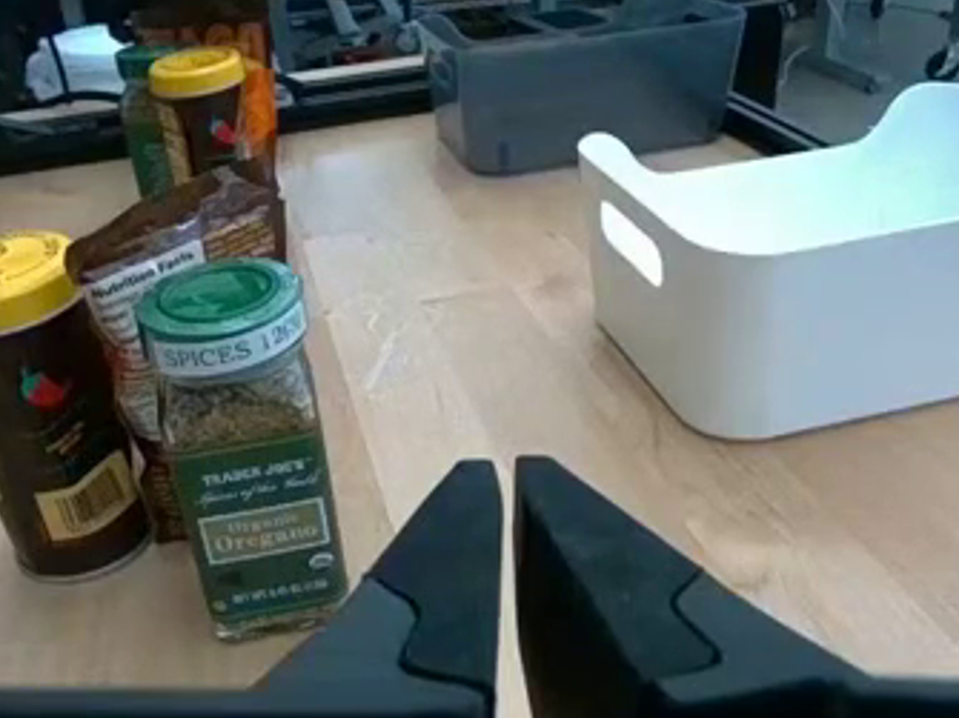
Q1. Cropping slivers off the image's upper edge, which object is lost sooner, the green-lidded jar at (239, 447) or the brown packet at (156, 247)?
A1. the brown packet

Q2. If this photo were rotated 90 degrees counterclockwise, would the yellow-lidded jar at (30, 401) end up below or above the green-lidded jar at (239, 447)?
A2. below

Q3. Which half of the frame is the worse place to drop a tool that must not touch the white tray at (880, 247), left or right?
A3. right

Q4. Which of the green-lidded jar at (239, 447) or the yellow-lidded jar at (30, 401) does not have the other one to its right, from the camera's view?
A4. the green-lidded jar

